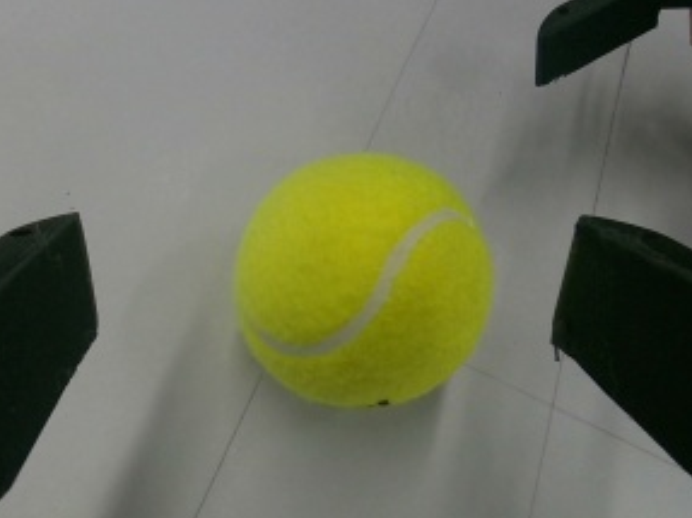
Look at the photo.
Planning a pinch grasp on the ball: how wide is it (millimetres)?
Answer:
about 61 millimetres
What's the camera's distance to the ball (millimetres)?
Answer:
about 108 millimetres
